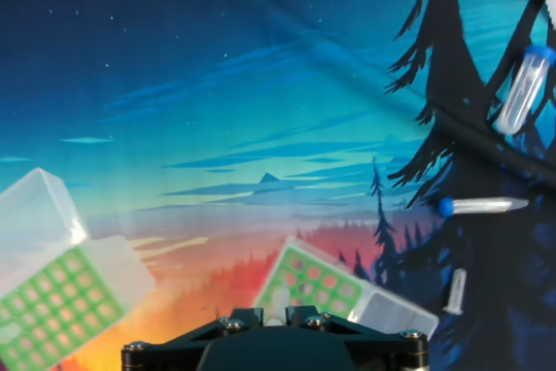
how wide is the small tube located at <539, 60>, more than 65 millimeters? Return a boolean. false
